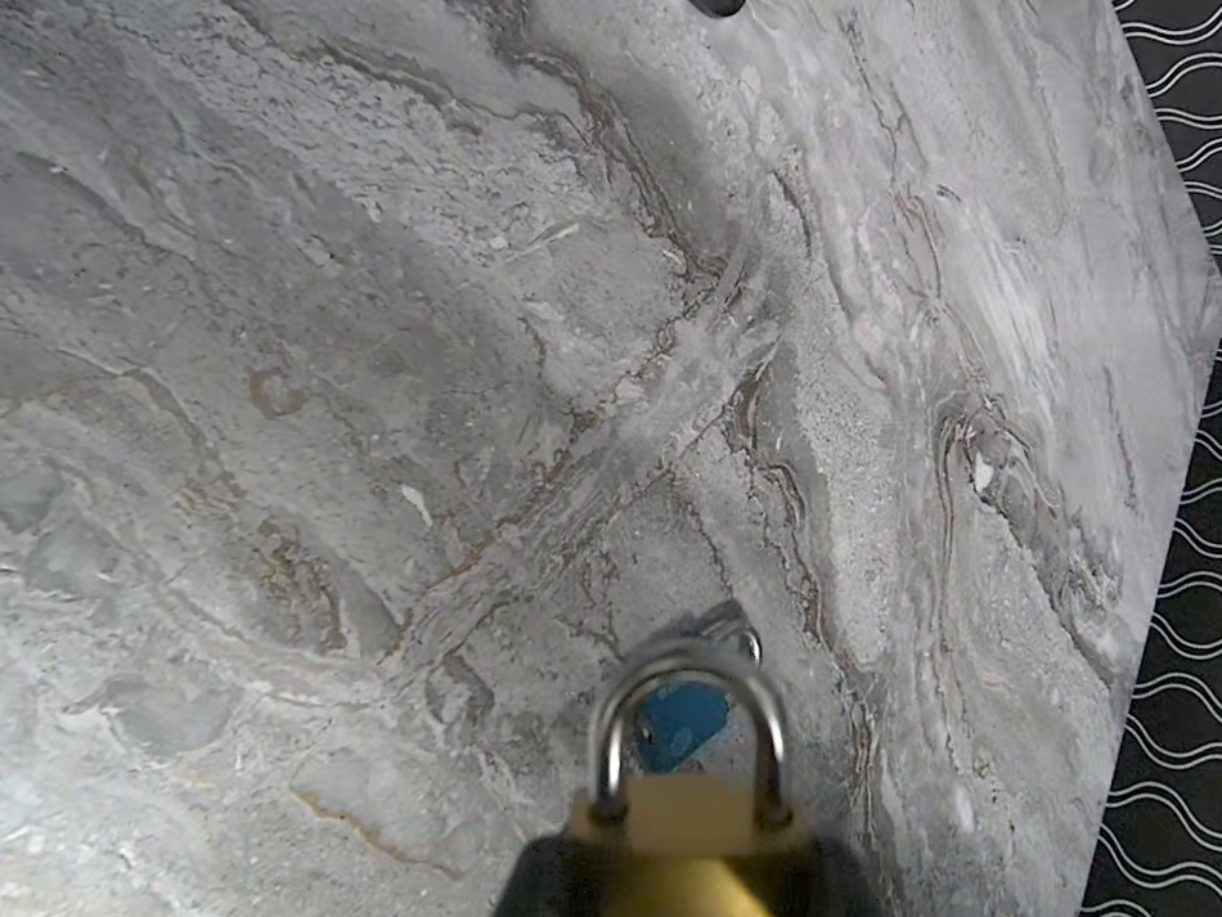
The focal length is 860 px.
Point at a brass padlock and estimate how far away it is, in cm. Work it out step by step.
Location: (702, 844)
Opposite edges: (598, 851), (809, 851)
Size in pixels = 809 - 598 = 211 px
Actual size ≈ 2.0 cm
Depth = focal length * actual size / size in pixels = 860 * 2.0 / 211 = 8.2 cm
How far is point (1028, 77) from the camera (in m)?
0.491
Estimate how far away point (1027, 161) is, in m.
0.494
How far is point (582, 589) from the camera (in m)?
0.299
